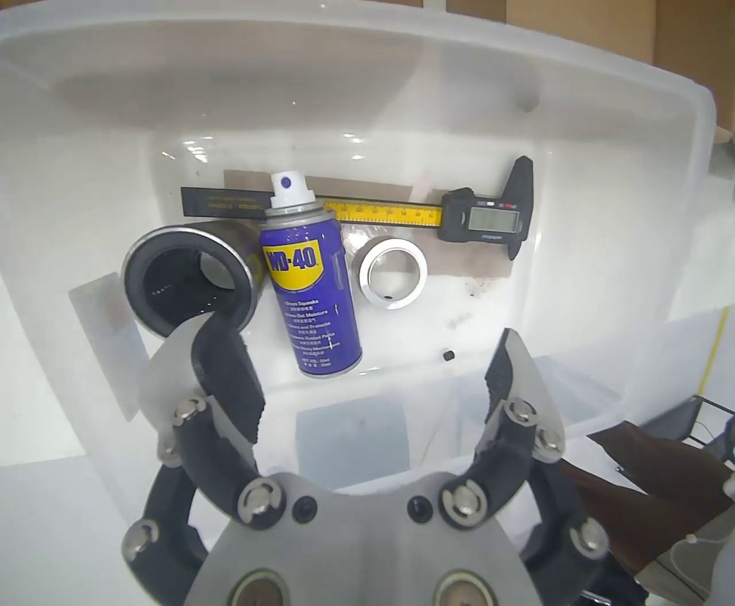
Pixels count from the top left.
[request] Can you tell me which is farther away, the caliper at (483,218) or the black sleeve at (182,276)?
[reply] The caliper
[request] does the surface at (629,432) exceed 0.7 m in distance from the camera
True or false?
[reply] True
